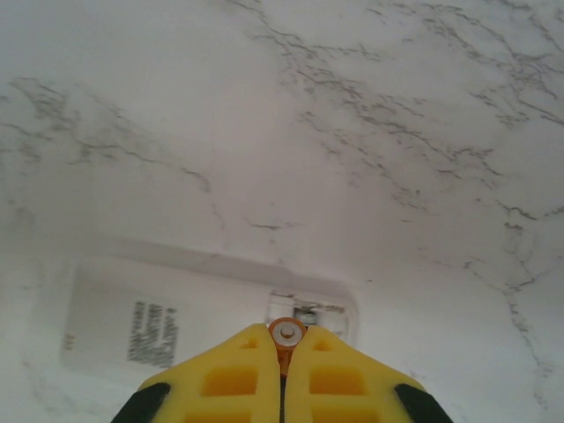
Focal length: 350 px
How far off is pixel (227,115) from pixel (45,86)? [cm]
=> 10.7 cm
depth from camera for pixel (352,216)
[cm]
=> 15.5 cm
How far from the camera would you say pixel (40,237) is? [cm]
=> 18.0 cm
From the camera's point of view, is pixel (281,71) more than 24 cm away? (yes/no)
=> no
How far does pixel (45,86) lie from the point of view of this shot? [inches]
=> 7.4 in
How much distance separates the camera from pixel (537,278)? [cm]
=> 14.1 cm
